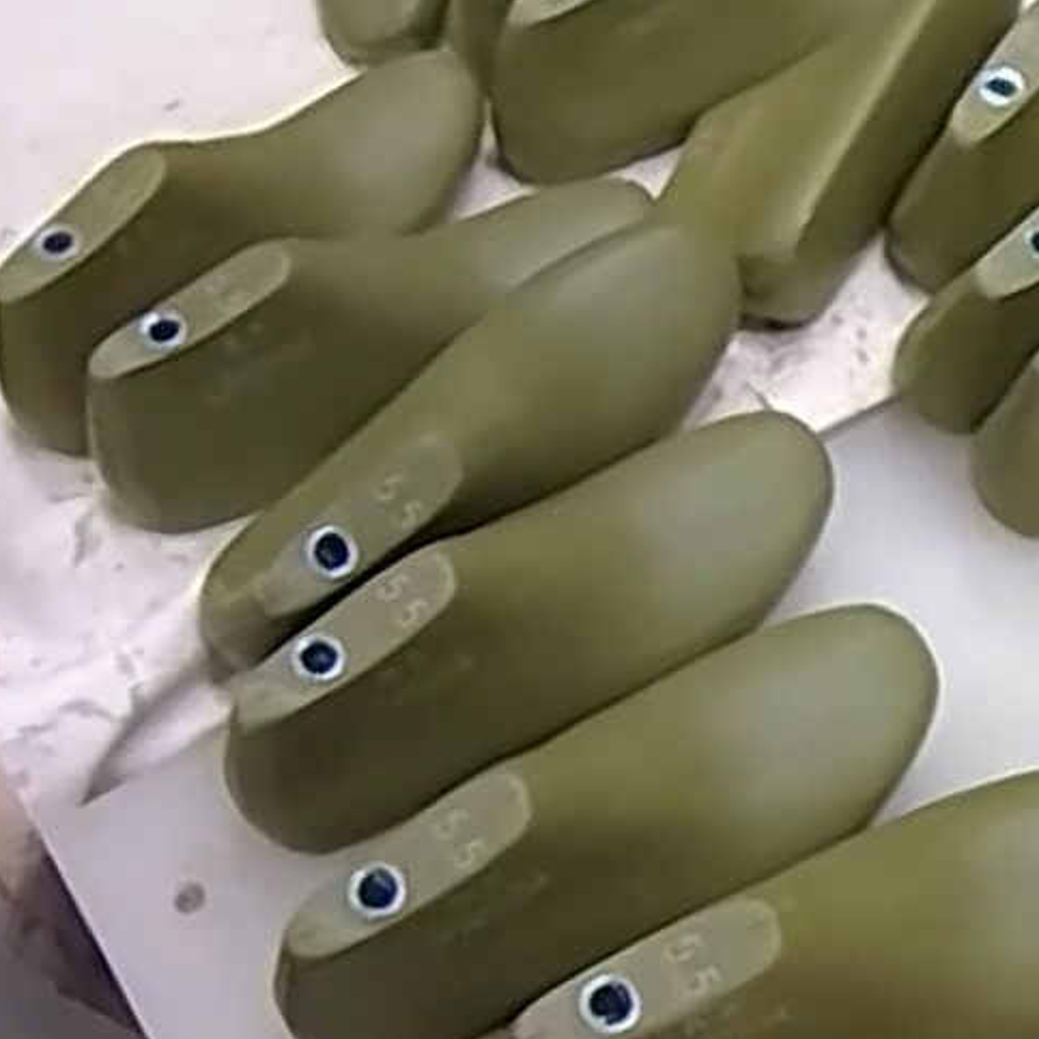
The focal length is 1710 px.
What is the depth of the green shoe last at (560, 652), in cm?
54.6
